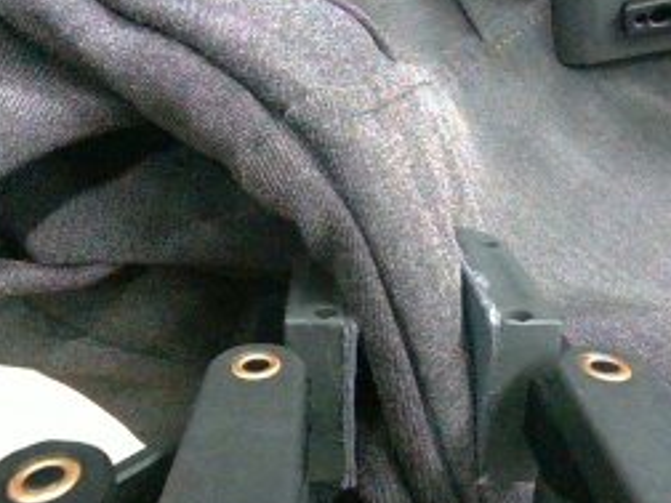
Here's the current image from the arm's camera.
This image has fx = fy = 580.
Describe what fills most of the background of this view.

Most of the background is covered by rumpled greyish fabric.

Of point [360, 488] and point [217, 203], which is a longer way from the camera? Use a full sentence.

Of point [360, 488] and point [217, 203], the more distant from the viewpoint is point [217, 203].

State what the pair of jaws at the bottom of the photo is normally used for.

The jaws are normally used for gripping and holding objects.

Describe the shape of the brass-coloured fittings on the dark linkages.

The brass-coloured fittings are round rings.

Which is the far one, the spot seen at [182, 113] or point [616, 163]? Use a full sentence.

Of the spot seen at [182, 113] and point [616, 163], the one with the larger depth is point [616, 163].

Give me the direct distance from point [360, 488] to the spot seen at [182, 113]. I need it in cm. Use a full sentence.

Point [360, 488] and the spot seen at [182, 113] sit about 5.8cm from each other.

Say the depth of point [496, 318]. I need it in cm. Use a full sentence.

Point [496, 318] sits 7.4cm from the camera.

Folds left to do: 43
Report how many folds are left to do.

There are 43 folds left to do.

